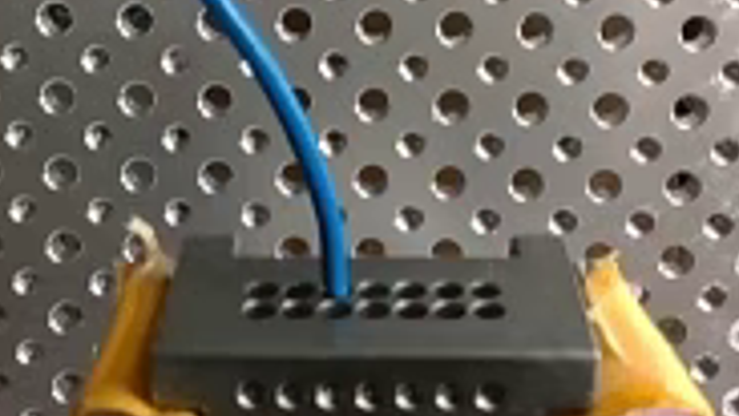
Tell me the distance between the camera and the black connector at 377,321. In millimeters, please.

115 millimetres

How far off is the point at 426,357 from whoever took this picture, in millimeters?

110 millimetres

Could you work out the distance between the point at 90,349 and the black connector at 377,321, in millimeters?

227 millimetres

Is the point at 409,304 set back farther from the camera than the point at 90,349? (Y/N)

N

